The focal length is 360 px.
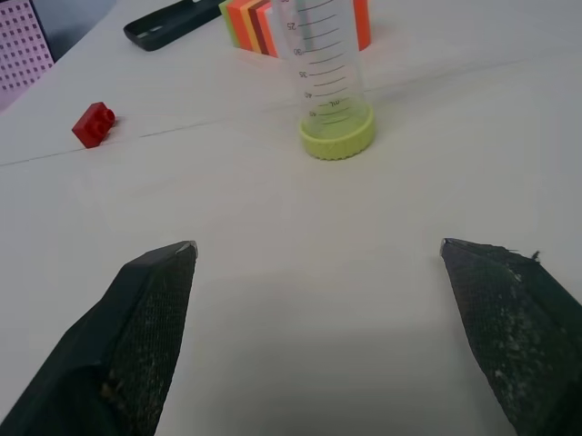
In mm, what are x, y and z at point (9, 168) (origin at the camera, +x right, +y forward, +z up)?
(-224, 282, 41)

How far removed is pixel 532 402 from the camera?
6.2 centimetres

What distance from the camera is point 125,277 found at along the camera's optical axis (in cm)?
7.1

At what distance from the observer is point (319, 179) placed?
0.176 meters

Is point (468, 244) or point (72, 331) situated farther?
point (468, 244)

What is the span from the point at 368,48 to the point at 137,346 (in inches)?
9.98

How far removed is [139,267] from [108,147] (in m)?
0.222

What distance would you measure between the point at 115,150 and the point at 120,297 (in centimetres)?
22.1

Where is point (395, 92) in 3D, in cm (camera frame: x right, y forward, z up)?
(6.0, 20.7, 7.4)

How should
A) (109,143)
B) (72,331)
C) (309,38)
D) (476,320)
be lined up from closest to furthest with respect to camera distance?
(72,331) < (476,320) < (309,38) < (109,143)

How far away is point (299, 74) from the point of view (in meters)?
0.168

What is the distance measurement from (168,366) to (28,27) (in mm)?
1066

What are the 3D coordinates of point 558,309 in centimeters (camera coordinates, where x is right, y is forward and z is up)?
(4.6, 6.1, -1.5)

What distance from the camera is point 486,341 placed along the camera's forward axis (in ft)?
0.253

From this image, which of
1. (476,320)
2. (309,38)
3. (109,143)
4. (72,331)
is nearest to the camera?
(72,331)

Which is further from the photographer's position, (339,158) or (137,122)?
(137,122)

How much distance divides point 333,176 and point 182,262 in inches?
4.02

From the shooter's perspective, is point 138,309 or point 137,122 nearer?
point 138,309

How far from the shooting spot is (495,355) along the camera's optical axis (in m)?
0.074

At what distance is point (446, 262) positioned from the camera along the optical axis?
0.098 m

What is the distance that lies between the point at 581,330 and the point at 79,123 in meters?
0.308

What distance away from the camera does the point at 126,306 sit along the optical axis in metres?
0.064

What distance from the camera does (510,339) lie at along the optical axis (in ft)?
0.224
